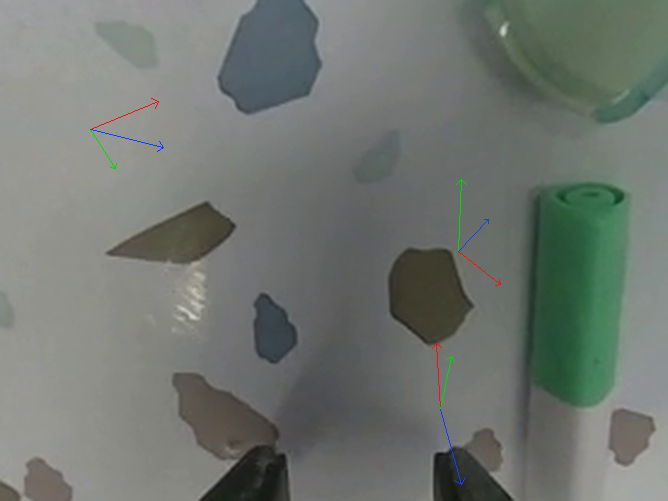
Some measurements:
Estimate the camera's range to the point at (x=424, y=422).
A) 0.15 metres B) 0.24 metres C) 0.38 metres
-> A
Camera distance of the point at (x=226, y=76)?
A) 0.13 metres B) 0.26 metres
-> A
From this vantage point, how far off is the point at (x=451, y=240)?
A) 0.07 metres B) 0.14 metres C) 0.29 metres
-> B
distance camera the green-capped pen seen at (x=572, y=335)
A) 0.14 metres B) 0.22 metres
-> A
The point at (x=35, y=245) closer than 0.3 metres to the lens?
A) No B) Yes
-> B
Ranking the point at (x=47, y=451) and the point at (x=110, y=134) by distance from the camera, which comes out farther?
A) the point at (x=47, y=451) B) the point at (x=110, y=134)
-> A
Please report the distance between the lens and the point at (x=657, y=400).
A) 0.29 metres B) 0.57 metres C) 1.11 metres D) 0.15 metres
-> D
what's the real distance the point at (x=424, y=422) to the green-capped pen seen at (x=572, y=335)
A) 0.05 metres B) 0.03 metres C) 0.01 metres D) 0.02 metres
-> B
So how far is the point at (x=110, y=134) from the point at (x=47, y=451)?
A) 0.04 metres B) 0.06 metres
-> B
